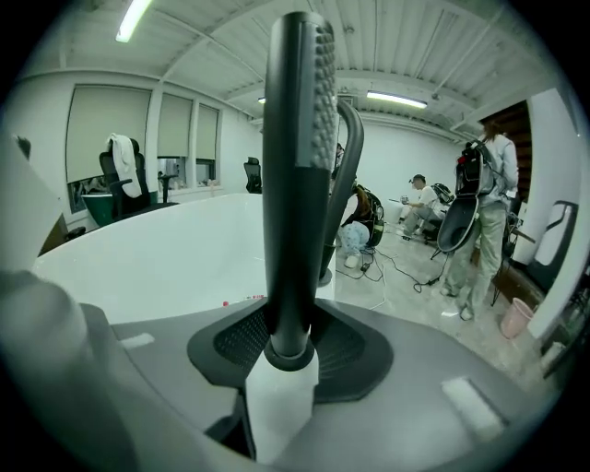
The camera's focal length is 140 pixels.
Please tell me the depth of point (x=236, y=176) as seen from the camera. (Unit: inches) I'd estimate 153.4 inches.
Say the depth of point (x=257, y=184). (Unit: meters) Roughly 3.036 meters from the viewpoint.
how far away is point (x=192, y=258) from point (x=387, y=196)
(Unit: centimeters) Somewhere around 416.0 centimeters.
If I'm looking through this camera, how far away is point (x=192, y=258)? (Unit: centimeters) Close to 64.9 centimeters.
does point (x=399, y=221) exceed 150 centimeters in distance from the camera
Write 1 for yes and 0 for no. 1
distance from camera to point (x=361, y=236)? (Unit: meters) Close to 1.095 meters.
